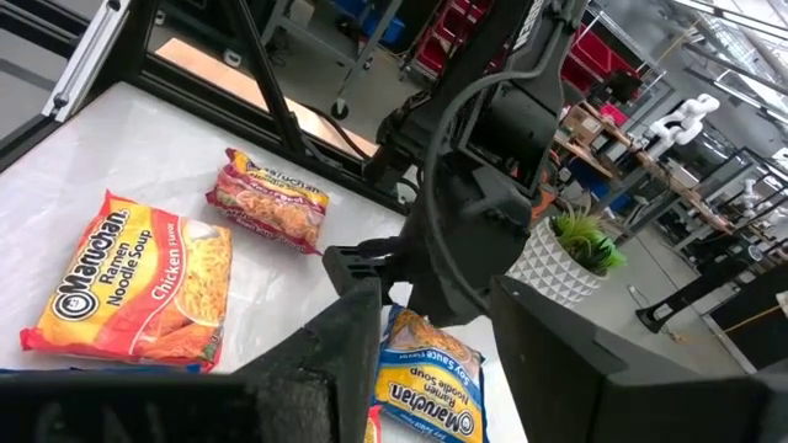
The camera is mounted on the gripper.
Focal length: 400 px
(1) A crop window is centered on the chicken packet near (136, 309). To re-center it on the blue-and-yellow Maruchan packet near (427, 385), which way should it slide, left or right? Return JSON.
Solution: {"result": "right"}
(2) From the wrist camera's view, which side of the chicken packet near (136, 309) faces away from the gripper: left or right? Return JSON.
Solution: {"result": "left"}
